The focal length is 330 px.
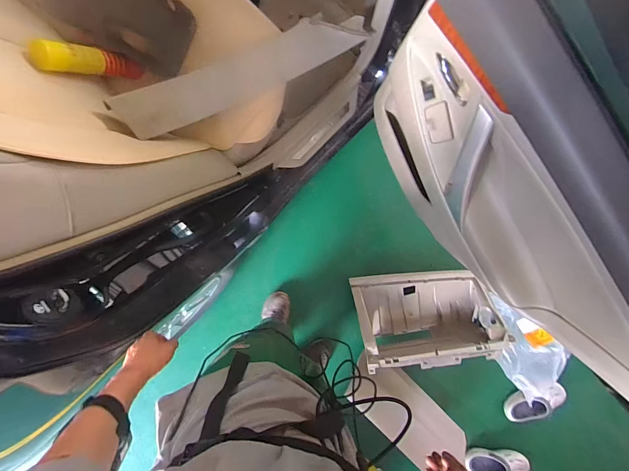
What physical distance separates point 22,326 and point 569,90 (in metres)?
0.927

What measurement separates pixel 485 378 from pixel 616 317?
108.2cm

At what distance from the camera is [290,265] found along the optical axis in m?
1.452

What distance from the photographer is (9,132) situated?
1.672ft

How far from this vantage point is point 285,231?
1425mm

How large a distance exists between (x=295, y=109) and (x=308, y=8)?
1.684 feet

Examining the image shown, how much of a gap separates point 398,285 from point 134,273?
994 mm

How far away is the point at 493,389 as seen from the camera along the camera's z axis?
1.484m

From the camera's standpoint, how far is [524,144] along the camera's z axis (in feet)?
1.894

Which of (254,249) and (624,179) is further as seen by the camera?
(254,249)

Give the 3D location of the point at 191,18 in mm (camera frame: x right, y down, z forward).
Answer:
(-327, -579, 881)

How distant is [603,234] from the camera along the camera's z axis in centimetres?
50.7

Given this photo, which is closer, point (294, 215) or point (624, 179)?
point (624, 179)

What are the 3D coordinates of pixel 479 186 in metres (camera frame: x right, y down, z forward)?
(0.374, -0.111, 0.752)

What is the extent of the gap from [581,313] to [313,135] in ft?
2.878

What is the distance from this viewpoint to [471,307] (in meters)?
1.409

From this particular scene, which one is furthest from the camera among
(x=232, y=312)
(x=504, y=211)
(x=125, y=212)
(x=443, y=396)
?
(x=443, y=396)

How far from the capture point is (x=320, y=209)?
4.690 ft

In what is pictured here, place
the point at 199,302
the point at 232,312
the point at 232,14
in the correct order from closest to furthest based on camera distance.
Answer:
the point at 232,14, the point at 199,302, the point at 232,312

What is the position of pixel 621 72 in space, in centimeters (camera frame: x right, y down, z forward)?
(108.0, -57.3, 116.5)

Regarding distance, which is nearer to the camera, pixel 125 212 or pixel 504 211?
pixel 125 212

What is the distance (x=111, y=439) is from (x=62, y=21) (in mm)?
1087

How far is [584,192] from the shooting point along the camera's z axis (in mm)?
510
